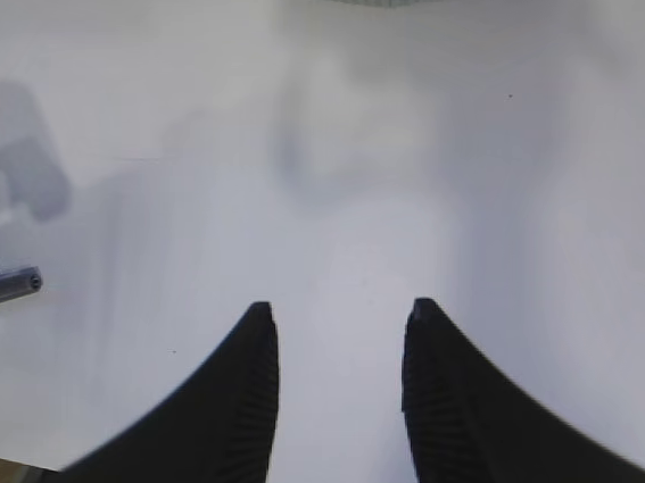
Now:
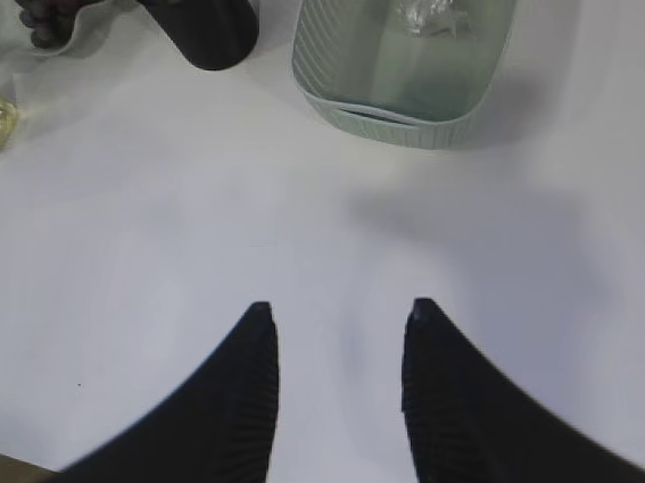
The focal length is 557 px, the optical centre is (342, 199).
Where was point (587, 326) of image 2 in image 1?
[594, 257]
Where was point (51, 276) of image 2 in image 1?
out of view
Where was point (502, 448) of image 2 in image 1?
on the gripper
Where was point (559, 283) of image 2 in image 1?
[561, 201]
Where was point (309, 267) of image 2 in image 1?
[221, 190]
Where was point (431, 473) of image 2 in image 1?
on the gripper
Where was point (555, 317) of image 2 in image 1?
[553, 246]
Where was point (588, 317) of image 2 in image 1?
[596, 245]
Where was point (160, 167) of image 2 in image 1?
out of view
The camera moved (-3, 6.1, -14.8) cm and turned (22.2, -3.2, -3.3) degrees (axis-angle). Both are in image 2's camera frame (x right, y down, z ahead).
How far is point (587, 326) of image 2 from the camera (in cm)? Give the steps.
Same point in image 1: (594, 257)
Lens distortion: small
Without the rotation = (594, 257) rotated by (-22.2, 3.2, 3.3) degrees = (659, 522)
Disparity in y = 522 - 326 = 196 px
Pixels from centre = 522 - 199 = 323 px
Depth = (focal length * move down - pixels from centre * move ahead) / disparity = (557 * 6.1 - 323 * (-14.8)) / 196 = (3397.7 - (-4780.4)) / 196 = 8178.1 / 196 = 41.7 cm
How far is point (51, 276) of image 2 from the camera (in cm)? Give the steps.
Same point in image 1: out of view, so can't triangulate
Estimated depth ≈ 49.3 cm
